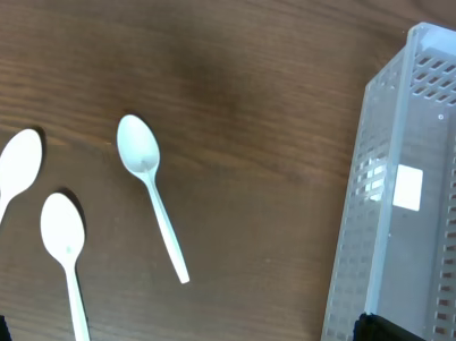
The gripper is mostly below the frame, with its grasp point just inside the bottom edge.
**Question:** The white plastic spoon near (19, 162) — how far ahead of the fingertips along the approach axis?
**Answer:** 0.257m

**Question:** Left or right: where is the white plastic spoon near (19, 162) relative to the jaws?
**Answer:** Left

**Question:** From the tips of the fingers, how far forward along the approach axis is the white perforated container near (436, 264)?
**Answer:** 0.238m

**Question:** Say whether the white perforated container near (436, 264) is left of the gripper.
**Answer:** No

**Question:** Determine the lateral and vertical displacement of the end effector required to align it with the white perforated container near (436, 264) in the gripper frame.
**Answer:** Right by 0.264m, then down by 0.146m

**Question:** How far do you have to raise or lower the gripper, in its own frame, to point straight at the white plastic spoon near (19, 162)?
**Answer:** Down by 0.043m

